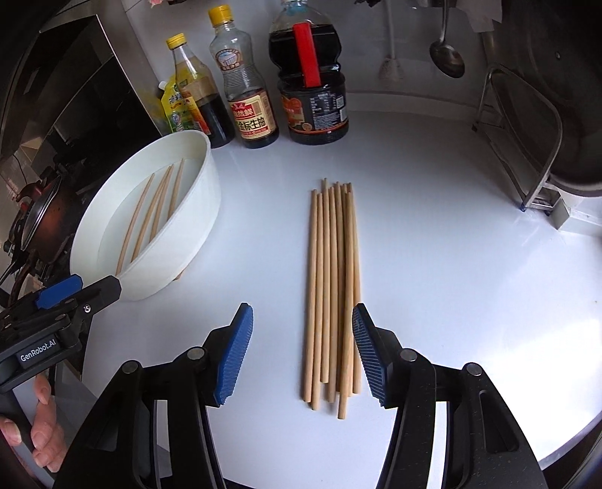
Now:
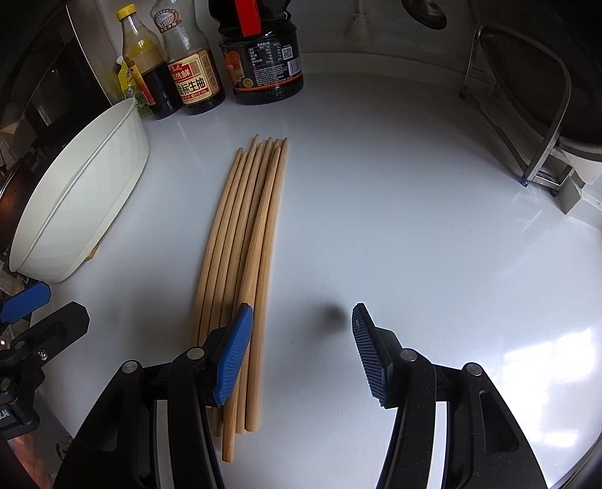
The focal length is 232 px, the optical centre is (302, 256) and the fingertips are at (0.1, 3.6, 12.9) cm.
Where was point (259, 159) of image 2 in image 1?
[334, 202]
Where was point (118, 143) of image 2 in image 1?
[206, 178]
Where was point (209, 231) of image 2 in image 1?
[301, 262]
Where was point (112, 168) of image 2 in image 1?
[204, 200]
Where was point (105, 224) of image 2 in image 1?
[195, 250]
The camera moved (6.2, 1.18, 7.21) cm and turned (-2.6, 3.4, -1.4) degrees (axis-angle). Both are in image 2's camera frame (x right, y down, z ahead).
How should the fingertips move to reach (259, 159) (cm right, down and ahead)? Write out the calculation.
Same point in image 1: (334, 202)
Lens distortion: too large to triangulate
Estimated depth ≈ 19.3 cm
Right of the camera ≈ -3.9 cm
Down from the camera ≈ -8.7 cm
Offset = (right, down, depth) - fingertips = (-3.9, -8.7, 19.3) - (0.1, 3.6, 12.9) = (-4.0, -12.3, 6.4) cm
Is that point where the fingertips would close? no
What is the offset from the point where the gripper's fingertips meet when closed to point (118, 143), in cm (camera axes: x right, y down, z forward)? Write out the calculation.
Same point in image 1: (206, 178)
Lens distortion: too large to triangulate
Estimated depth ≈ 15.5 cm
Right of the camera ≈ -18.3 cm
Down from the camera ≈ -11.2 cm
Offset = (right, down, depth) - fingertips = (-18.3, -11.2, 15.5) - (0.1, 3.6, 12.9) = (-18.4, -14.8, 2.6) cm
Is that point where the fingertips would close? no
